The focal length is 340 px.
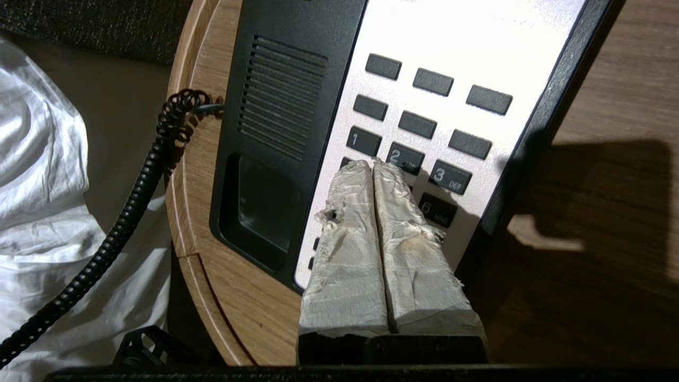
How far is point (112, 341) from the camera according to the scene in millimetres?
598

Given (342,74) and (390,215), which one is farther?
(342,74)

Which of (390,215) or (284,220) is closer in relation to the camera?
(390,215)

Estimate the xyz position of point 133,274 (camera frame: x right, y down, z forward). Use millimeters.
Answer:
(-380, 151, 625)

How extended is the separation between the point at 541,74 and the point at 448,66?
3.1 centimetres

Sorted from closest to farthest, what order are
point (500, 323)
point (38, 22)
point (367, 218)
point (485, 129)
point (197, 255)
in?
point (367, 218) → point (485, 129) → point (500, 323) → point (197, 255) → point (38, 22)

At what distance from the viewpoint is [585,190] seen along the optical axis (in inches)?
5.72

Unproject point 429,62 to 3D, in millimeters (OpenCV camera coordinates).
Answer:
(34, -50, 130)

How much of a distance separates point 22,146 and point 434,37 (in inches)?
20.25

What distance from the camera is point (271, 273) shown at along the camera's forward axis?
0.19 metres

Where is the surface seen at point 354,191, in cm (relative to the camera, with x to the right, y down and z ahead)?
(0.4, 0.0, 10.4)

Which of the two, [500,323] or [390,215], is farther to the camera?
[500,323]

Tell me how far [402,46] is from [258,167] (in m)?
0.10

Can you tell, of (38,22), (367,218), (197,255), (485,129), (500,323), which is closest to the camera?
(367,218)

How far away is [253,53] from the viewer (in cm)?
16.6

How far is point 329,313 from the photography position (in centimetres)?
7.1

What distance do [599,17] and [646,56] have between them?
0.05 m

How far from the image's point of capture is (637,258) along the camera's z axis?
139mm

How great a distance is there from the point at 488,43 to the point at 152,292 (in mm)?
719

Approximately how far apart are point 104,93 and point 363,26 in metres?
0.49

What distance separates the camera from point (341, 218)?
0.09 m

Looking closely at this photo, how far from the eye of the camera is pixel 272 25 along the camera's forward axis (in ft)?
0.51

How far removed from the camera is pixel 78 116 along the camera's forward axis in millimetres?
435
